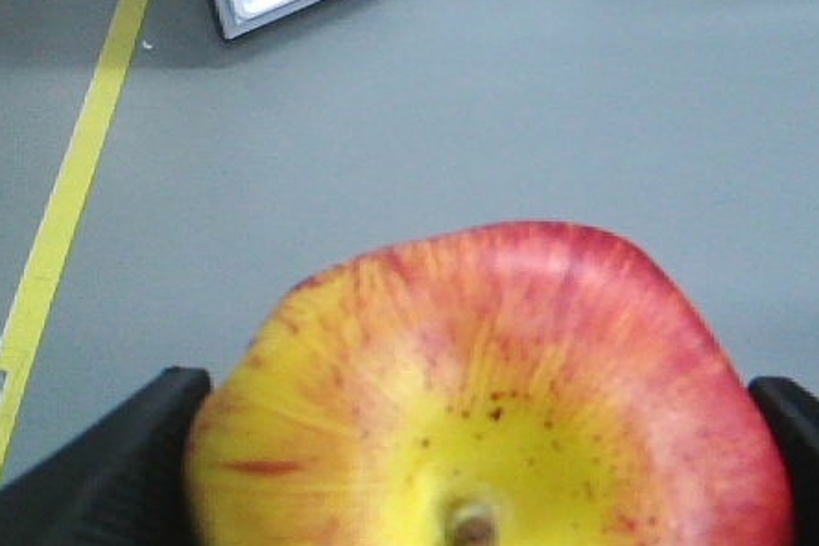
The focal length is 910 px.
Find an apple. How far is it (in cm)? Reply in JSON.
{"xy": [482, 460], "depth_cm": 10.1}
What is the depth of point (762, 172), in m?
1.453
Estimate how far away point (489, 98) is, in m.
1.559
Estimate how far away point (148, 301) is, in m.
1.304
